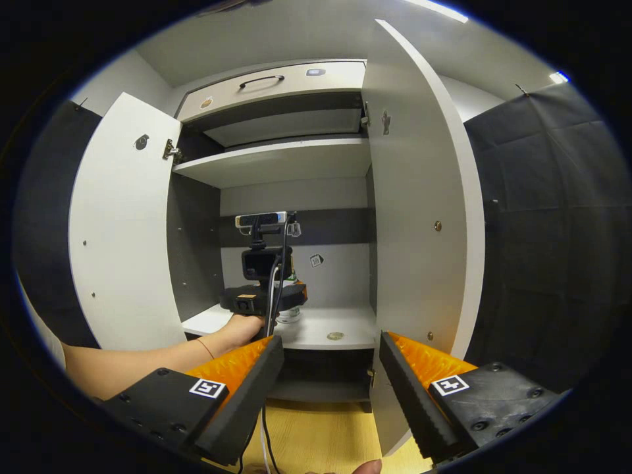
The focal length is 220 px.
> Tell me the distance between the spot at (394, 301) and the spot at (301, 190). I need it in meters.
About 0.499 m.
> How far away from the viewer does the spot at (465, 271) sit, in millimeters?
102 mm.
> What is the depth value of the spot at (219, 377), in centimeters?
Somewhere near 7.7 cm.
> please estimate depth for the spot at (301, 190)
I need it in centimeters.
The depth is 64.9 cm.
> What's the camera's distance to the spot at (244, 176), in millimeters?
It's roughly 559 mm from the lens.
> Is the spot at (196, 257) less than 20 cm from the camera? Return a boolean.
false
